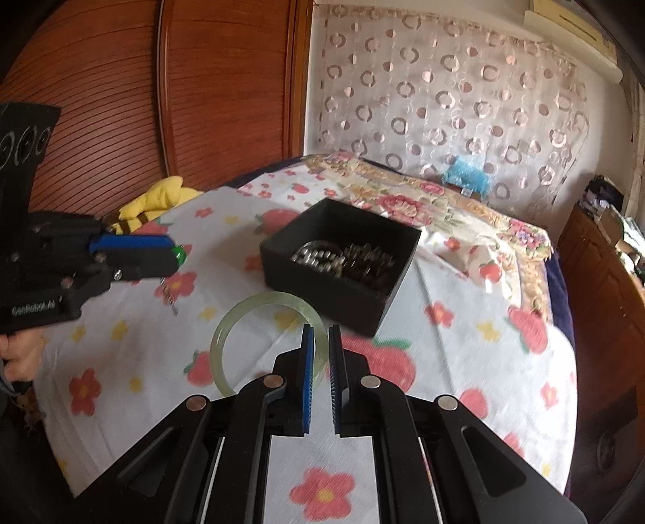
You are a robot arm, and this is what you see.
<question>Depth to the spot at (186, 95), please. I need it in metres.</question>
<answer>0.632</answer>
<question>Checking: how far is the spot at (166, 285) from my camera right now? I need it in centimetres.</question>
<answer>25.2</answer>
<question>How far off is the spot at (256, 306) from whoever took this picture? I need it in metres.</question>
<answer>0.144</answer>
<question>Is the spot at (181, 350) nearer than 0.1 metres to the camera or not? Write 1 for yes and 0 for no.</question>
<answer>0</answer>
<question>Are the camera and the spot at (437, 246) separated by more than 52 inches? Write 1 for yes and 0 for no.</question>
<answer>0</answer>
